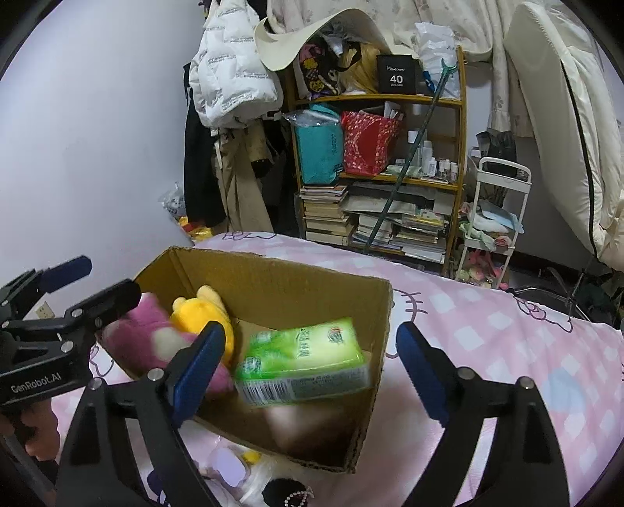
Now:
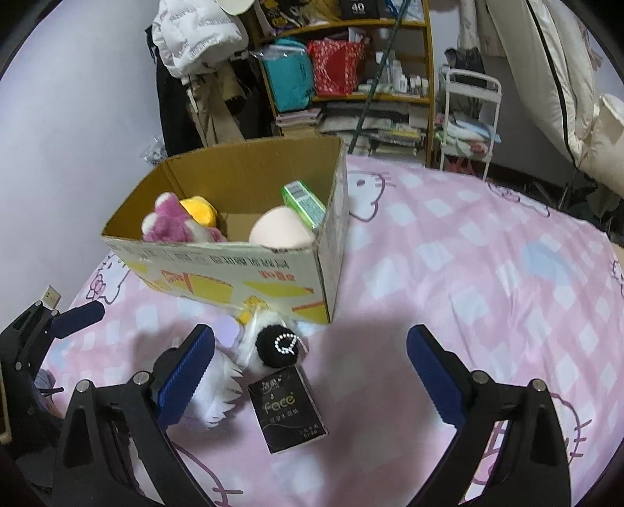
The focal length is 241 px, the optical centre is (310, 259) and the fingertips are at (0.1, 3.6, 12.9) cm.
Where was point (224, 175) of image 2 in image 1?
[240, 283]
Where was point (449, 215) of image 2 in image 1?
[479, 349]
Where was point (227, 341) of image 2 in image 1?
[231, 481]
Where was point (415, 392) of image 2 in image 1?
out of view
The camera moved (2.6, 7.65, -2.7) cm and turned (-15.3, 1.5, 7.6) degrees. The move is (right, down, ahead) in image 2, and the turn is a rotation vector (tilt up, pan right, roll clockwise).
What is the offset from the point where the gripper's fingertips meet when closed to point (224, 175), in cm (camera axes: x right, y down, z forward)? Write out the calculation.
Same point in image 1: (240, 283)
Lens distortion: too large to triangulate
Estimated depth ≈ 27.5 cm
Right of the camera ≈ -10.8 cm
Down from the camera ≈ -10.5 cm
From the fingertips = (right, down, depth) - fingertips = (-10.8, -10.5, 27.5) - (0.1, 3.6, 12.9) = (-10.9, -14.1, 14.6) cm
If I closed now, would that point be between the fingertips? no
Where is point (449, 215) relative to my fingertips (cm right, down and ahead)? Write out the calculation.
Same point in image 1: (479, 349)
Lens distortion: too large to triangulate
Estimated depth ≈ 27.7 cm
Right of the camera ≈ 18.3 cm
Down from the camera ≈ -5.7 cm
From the fingertips = (right, down, depth) - fingertips = (18.3, -5.7, 27.7) - (0.1, 3.6, 12.9) = (18.2, -9.3, 14.8) cm
If I closed now, would that point be between the fingertips? no
